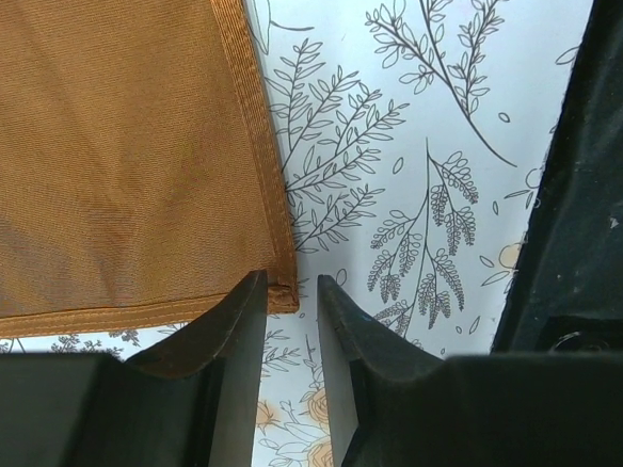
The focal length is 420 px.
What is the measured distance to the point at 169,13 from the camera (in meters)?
0.11

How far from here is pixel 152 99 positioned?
0.13 m

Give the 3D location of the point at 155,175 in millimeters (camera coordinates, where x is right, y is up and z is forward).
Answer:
(-53, 20, 138)

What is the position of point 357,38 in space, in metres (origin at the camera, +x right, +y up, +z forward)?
(0.013, 0.055, 0.117)

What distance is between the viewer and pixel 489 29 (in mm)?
115

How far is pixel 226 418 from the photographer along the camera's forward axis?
0.235 feet

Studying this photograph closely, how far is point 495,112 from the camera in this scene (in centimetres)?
12.6

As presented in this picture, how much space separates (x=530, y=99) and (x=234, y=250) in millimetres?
107

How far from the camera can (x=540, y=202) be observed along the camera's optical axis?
144 millimetres

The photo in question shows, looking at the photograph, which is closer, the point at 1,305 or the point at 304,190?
the point at 304,190

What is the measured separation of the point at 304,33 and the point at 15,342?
182mm

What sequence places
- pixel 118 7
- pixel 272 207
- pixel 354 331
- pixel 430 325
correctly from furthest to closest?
pixel 430 325 → pixel 272 207 → pixel 118 7 → pixel 354 331

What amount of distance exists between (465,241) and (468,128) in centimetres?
4.0

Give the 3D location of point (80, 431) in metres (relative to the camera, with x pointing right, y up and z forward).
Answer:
(-0.017, -0.015, 0.030)

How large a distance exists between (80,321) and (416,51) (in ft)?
0.54

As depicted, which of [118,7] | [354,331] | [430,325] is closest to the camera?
[354,331]

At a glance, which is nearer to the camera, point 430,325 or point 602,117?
point 602,117

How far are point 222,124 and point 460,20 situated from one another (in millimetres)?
74

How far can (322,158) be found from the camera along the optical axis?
135 millimetres

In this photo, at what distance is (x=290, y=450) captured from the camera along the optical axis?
0.21 meters

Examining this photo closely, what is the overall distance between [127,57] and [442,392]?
12.5 cm

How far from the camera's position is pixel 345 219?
0.14 m

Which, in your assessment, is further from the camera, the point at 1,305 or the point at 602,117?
the point at 1,305
